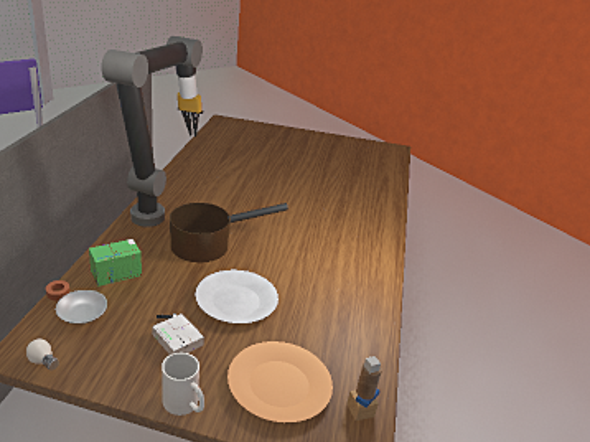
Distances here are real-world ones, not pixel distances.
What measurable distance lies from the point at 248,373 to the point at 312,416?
0.17m

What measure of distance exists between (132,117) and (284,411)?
815mm

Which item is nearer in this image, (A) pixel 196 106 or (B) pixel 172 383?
(B) pixel 172 383

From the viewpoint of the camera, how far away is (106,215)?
223.4cm

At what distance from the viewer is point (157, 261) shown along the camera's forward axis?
4.826ft

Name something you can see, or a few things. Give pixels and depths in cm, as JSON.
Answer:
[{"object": "pot", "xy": [205, 223], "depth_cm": 161.3}, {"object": "mug", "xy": [182, 391], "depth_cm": 102.4}, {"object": "box", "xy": [178, 335], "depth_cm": 120.5}]

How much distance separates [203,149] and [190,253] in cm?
74.6

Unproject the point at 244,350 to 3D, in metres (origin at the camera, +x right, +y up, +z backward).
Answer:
(-0.113, -0.287, -1.209)

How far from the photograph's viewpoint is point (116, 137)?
7.179ft

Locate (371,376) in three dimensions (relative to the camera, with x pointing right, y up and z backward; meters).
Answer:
(0.141, -0.294, -1.059)

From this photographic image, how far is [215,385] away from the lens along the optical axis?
1.14 metres

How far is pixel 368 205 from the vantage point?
1881mm

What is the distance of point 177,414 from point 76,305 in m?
0.41

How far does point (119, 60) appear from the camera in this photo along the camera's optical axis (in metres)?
1.28

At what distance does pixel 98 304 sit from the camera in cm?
128.1

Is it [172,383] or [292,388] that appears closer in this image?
[172,383]

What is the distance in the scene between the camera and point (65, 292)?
1.29 meters
